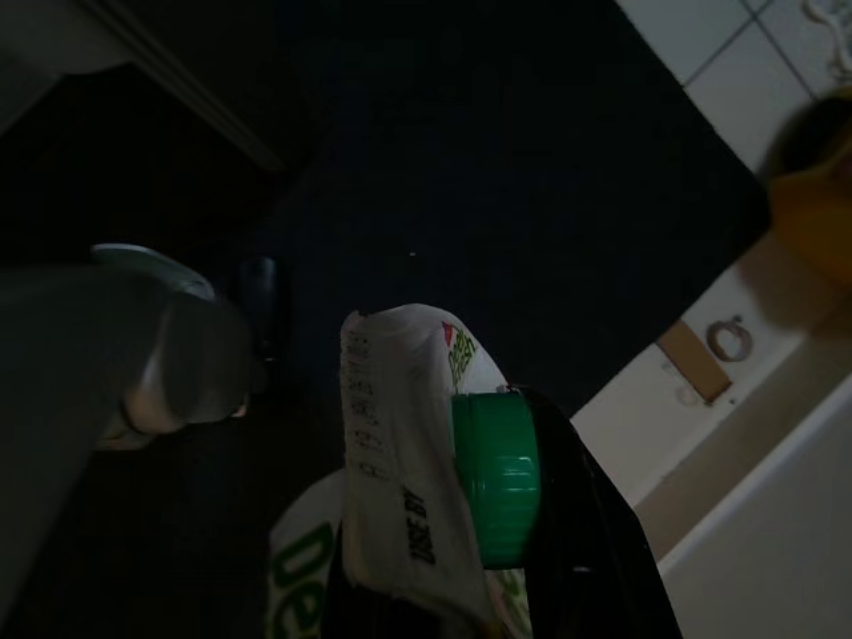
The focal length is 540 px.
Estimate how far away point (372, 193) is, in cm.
65.0
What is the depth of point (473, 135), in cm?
66.0
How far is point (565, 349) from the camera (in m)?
0.700
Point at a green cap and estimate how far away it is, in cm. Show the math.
Location: (495, 473)
Edge pixels: (491, 392), (507, 569)
Size in the image = sqrt((507 - 491)**2 + (569 - 392)**2) = 178 px
Physical size ~ 2.4 cm
Distance = focal length * physical size / size in the image = 540 * 2.4 / 178 = 7.3 cm
